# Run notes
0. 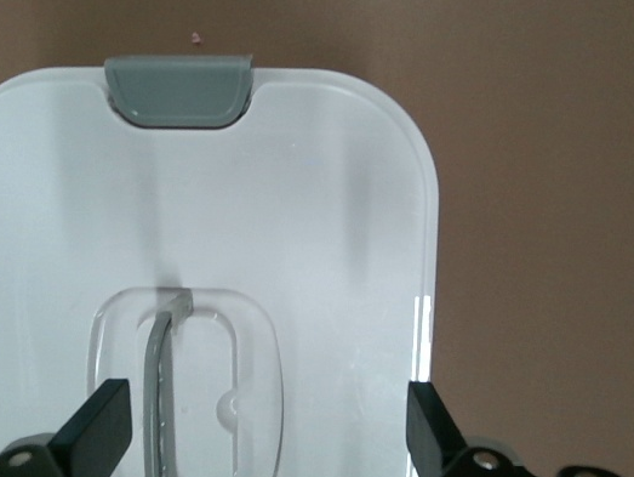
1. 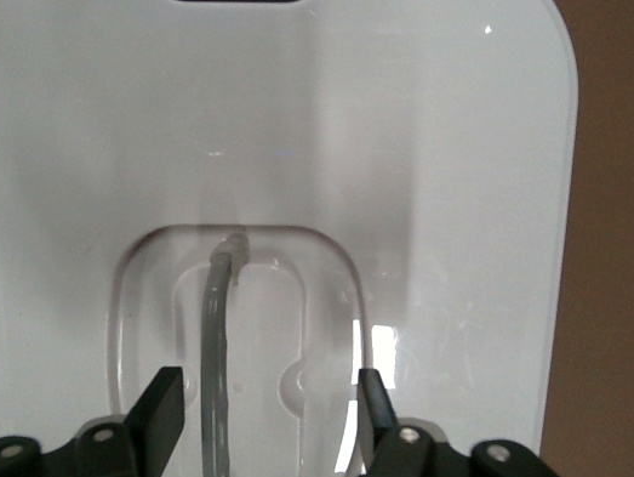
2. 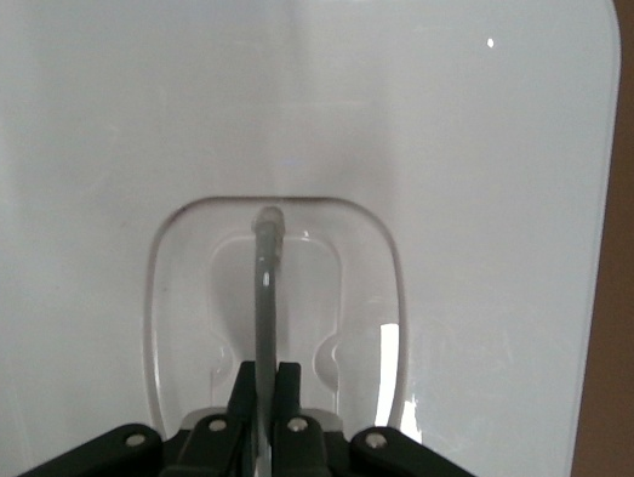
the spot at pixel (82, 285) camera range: 16.7 cm.
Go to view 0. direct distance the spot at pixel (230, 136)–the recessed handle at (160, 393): 12.9 cm.
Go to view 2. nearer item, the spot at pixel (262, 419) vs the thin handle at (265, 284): The spot at pixel (262, 419).
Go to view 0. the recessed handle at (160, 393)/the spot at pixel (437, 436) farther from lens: The recessed handle at (160, 393).
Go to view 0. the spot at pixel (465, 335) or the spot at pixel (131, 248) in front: The spot at pixel (131, 248).
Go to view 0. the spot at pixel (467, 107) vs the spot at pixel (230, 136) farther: The spot at pixel (467, 107).
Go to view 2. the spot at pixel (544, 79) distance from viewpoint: 15.5 cm.
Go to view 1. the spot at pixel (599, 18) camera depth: 16.0 cm.
